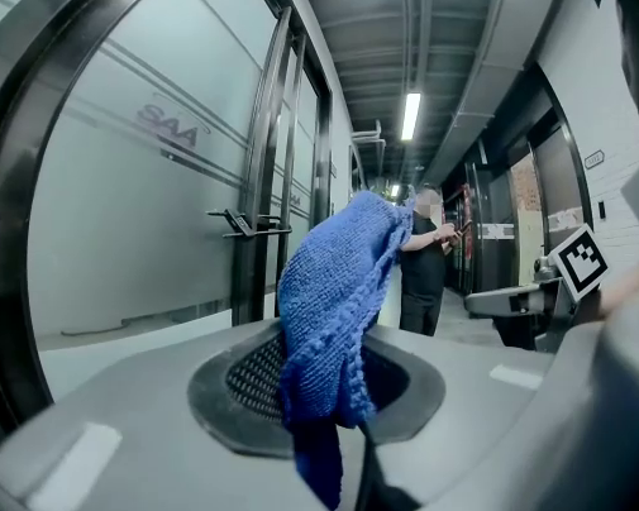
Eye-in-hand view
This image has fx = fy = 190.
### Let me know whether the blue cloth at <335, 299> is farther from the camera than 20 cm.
No

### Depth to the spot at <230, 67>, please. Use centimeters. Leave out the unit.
47.0

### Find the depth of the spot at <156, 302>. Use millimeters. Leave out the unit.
397

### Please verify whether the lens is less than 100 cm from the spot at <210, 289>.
Yes

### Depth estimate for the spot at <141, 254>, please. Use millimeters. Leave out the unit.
350

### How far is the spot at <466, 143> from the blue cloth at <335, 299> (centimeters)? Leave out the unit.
417.2

